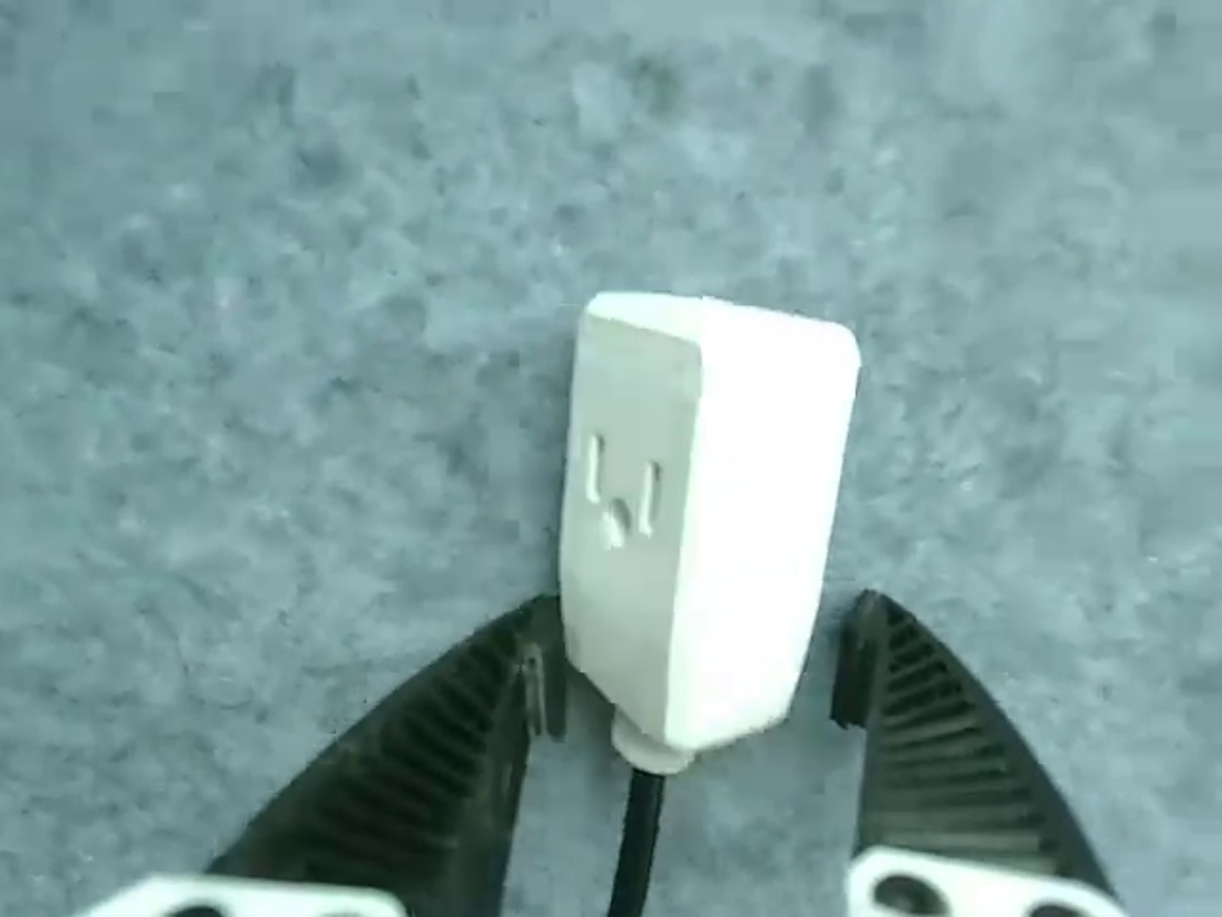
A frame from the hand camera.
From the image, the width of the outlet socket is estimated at 3.4 centimeters.
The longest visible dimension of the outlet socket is 5.9 centimeters.
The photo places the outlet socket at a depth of 9.5 centimeters.
